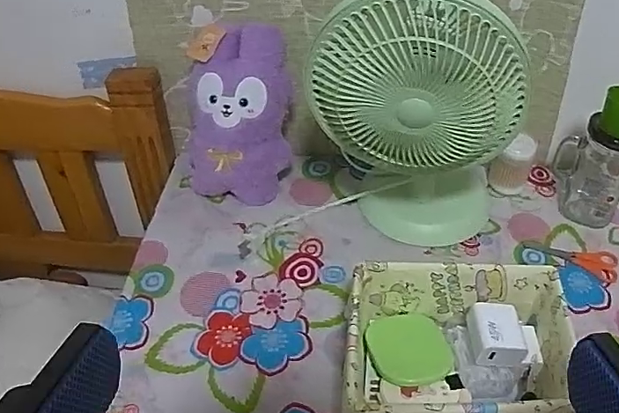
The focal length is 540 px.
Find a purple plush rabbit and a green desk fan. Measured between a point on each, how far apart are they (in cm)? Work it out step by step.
Purple plush rabbit: pixel (243, 92), depth ≈ 64.5 cm
Green desk fan: pixel (419, 72), depth ≈ 45.9 cm
Gap in the image plane ≈ 18.6 cm
Depth gap = 64.5 - 45.9 = 18.6 cm
Distance = √(gap in the image plane² + depth gap²) = √(18.6² + 18.6²) = 26.3 cm
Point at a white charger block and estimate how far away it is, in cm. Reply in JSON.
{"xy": [492, 322], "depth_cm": 47.2}
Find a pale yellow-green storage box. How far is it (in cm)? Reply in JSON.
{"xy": [385, 287], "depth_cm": 50.9}
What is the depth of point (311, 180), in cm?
74.6
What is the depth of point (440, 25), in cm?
43.8
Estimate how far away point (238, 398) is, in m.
0.483
